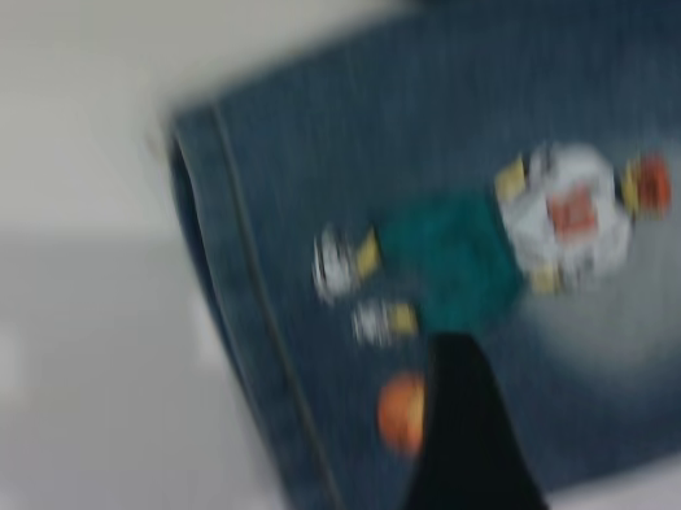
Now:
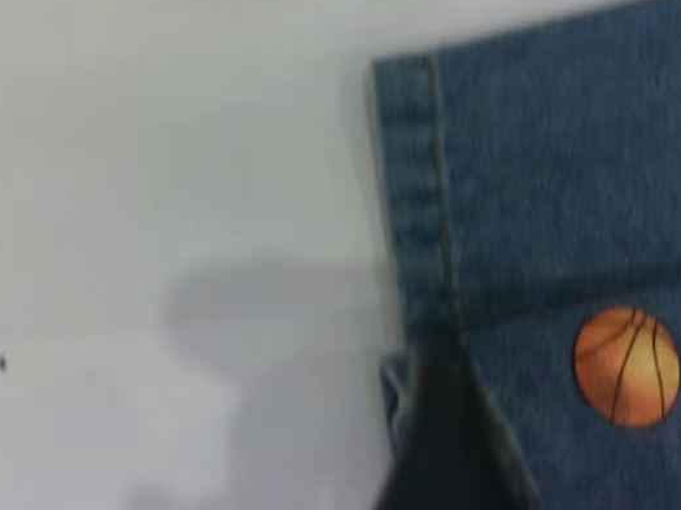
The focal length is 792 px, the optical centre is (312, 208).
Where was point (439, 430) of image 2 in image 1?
on the gripper
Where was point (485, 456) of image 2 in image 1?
on the gripper
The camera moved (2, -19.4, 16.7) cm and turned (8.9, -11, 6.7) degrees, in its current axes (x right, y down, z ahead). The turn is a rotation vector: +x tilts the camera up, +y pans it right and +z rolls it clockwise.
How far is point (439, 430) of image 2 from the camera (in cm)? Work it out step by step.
Match in image 1: it moves with the camera, so can't triangulate
Estimated depth ≈ 9.7 cm
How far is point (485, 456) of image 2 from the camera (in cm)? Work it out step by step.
Match in image 1: it moves with the camera, so can't triangulate
Estimated depth ≈ 9.1 cm
